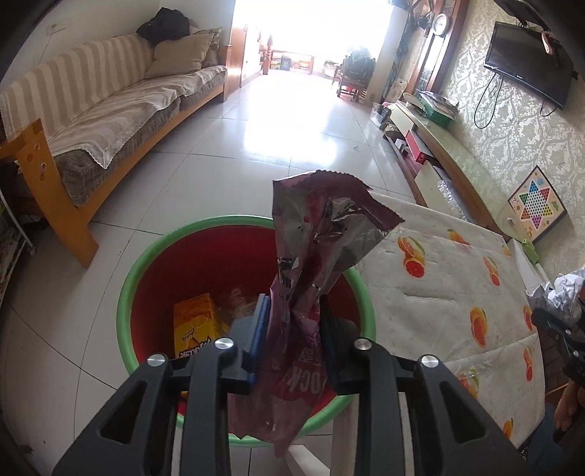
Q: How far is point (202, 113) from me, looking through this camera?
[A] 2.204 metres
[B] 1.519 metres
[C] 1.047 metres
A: [B] 1.519 metres
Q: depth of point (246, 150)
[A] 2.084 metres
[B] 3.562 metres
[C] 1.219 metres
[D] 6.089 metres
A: [C] 1.219 metres
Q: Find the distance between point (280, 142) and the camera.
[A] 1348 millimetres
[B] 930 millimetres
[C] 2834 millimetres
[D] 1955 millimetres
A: [A] 1348 millimetres
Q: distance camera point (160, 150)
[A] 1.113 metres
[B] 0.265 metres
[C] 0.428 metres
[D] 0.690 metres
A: [A] 1.113 metres
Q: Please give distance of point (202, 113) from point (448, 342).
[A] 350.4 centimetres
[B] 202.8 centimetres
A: [B] 202.8 centimetres
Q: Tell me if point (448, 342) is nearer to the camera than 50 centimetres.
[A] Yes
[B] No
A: [A] Yes
